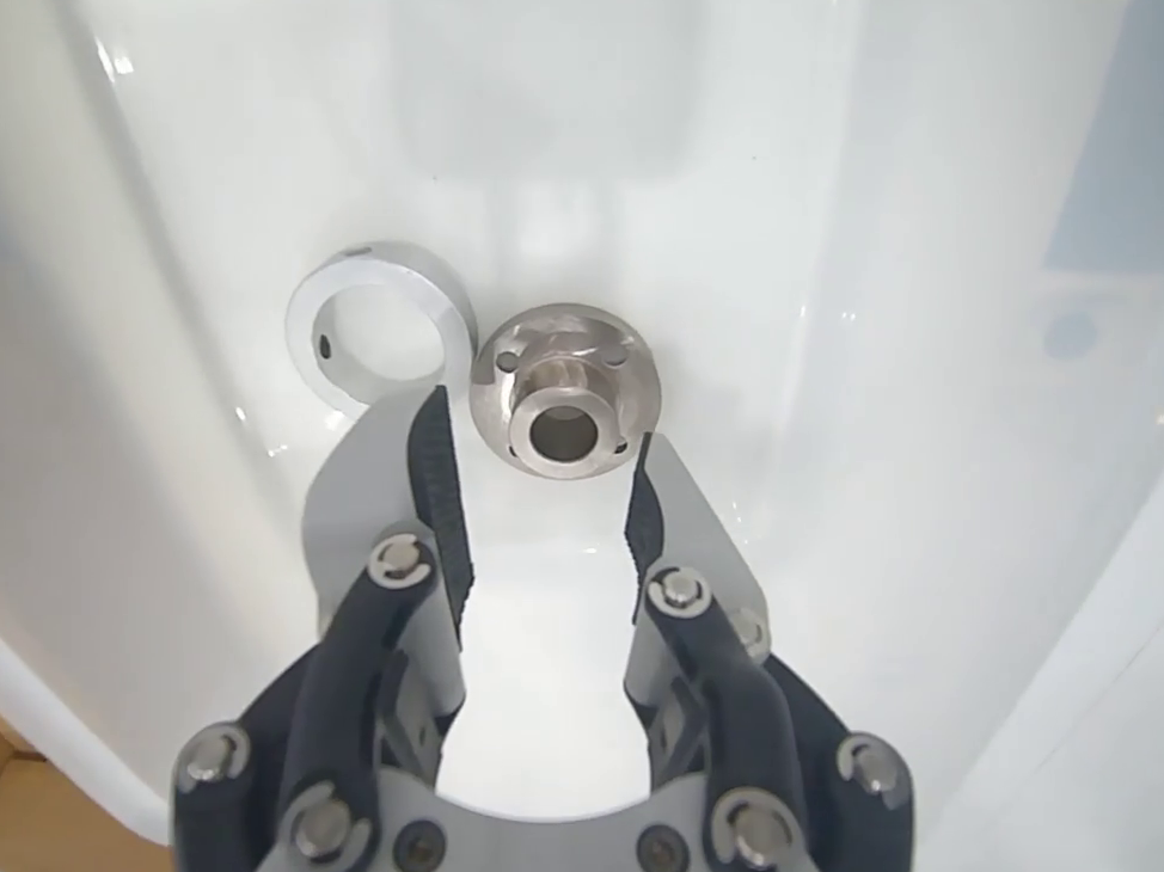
What's the distance from my viewpoint to the flanged hub? [cm]
15 cm

how wide would u say the flanged hub is
[cm]
5 cm

